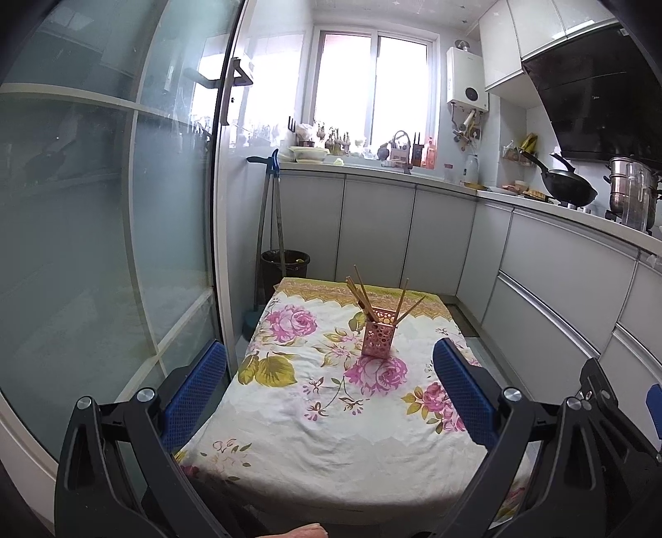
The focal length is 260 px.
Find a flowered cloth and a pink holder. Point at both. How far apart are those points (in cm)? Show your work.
Flowered cloth: pixel (325, 432), depth ≈ 37.9 cm
Pink holder: pixel (377, 339), depth ≈ 58.3 cm
Gap across the image ≈ 16.9 cm
Depth gap = 58.3 − 37.9 = 20.4 cm
Straight-line distance = √(gap across the image² + depth gap²) = √(16.9² + 20.4²) = 26.5 cm
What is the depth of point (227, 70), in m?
0.40
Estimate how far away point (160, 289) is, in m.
0.35
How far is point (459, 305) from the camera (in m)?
1.53
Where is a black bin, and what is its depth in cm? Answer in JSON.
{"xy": [272, 275], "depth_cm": 123.3}
